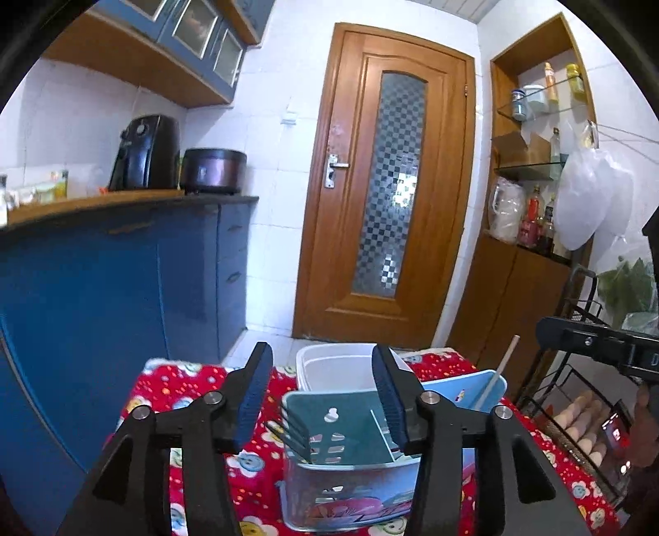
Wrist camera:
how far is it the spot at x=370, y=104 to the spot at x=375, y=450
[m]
about 1.423 metres
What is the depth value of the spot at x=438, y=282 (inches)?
about 53.8 inches
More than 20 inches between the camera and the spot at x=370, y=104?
yes
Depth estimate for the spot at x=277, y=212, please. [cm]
about 129.3 centimetres
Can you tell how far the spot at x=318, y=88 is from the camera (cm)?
about 106.5 centimetres
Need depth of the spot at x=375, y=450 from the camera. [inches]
about 6.1 inches
